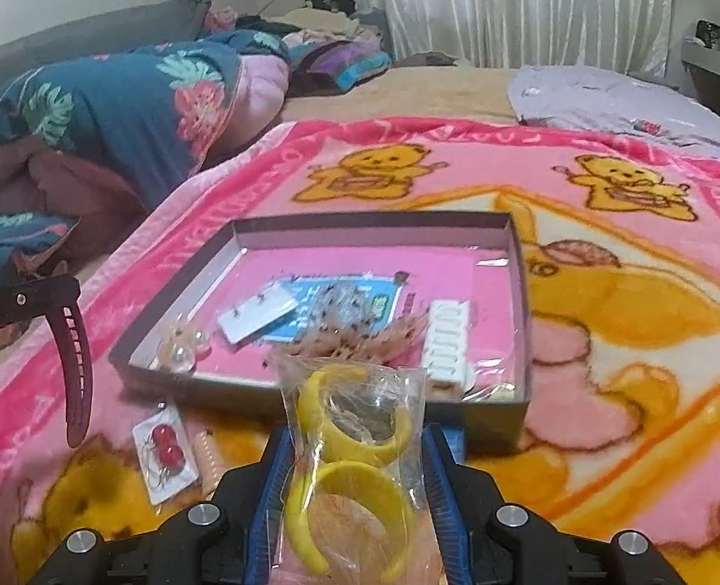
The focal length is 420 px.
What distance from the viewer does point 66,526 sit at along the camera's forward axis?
0.636 feet

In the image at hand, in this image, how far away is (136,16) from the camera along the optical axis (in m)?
1.390

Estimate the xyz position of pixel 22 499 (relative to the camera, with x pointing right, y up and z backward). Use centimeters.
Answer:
(-26.4, -15.2, -21.3)

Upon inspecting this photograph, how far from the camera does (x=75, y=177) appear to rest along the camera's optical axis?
0.536 meters

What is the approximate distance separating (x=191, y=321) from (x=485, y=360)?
26.3cm

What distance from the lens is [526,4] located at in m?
1.975

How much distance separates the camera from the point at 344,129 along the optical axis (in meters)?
0.717

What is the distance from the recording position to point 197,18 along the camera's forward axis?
5.455 ft

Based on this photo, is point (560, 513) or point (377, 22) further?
point (377, 22)

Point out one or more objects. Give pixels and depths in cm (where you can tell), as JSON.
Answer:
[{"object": "pink bear blanket", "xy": [701, 430], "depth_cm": 19.4}, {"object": "bed", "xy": [429, 83], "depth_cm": 120.8}, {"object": "shallow tray", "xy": [513, 270]}]

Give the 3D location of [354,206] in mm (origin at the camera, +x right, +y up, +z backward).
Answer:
(-6, 106, -506)

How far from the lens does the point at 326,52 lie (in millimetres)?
1275

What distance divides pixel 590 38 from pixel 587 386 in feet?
9.117

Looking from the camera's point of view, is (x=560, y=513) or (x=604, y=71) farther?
(x=604, y=71)

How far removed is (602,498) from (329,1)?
2905 mm

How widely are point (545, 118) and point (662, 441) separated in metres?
0.673

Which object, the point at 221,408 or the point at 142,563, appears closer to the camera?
the point at 142,563

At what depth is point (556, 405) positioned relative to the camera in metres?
0.240
